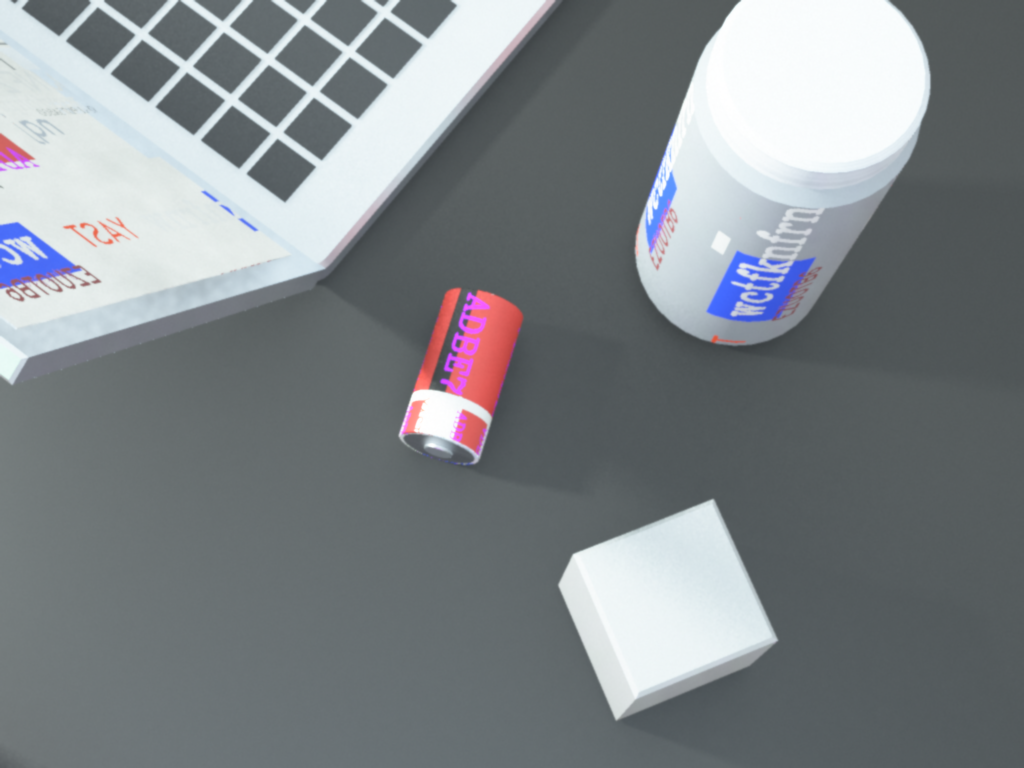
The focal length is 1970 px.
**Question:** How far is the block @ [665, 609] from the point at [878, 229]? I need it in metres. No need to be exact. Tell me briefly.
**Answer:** Estimated: 0.17 m.

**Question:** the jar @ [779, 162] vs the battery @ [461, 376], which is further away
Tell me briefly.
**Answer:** That would be the battery.

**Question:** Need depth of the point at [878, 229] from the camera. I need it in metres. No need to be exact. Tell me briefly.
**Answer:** 0.66 m from the camera.

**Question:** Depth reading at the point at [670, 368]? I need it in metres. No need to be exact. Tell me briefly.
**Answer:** The point at [670, 368] sits about 0.64 m away.

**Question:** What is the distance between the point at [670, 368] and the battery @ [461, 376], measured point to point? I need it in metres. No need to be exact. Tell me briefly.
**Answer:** Around 0.08 m.

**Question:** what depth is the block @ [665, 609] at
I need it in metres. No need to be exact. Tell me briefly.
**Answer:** Maybe 0.57 m.

